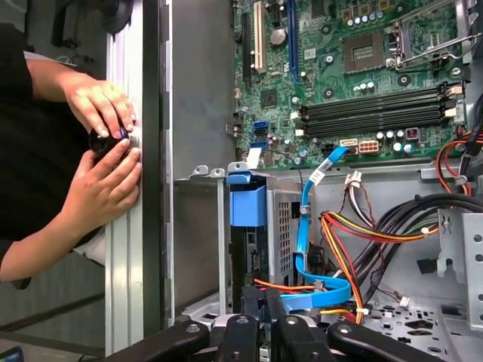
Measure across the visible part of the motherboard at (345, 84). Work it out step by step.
Actual size: about 24.5 cm
Endpoints: (235, 84), (464, 84)
Size in pixels = 464 - 235 = 229 px
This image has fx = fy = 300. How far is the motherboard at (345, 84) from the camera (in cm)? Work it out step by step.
Distance from the camera = focal length * actual size / size in pixels = 300 * 24.5 / 229 = 32.1 cm
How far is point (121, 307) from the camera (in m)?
0.49
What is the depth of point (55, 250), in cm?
51.9
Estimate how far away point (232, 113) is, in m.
0.39
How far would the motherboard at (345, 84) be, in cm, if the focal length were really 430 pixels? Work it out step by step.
Distance from the camera = focal length * actual size / size in pixels = 430 * 24.5 / 229 = 46.0 cm
